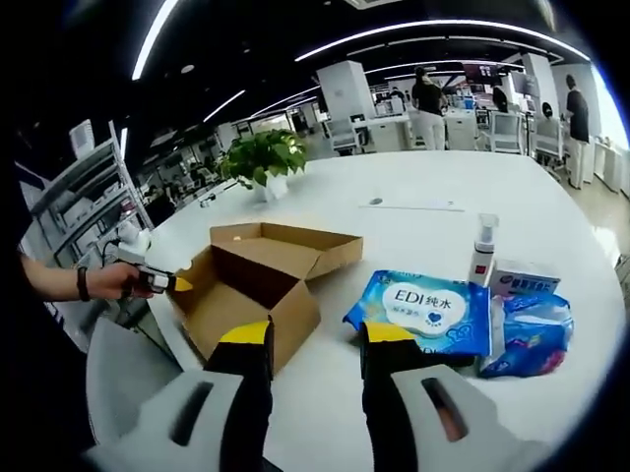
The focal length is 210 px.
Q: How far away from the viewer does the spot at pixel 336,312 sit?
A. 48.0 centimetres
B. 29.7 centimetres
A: B.
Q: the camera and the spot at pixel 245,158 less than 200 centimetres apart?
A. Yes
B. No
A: A.
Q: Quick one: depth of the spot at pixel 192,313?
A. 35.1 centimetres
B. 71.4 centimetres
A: A.
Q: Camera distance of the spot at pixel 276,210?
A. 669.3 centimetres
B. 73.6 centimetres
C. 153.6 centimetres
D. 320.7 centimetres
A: B.
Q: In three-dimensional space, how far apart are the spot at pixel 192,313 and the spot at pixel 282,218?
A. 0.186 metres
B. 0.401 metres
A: B.
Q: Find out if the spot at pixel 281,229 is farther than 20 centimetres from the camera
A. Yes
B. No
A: A.
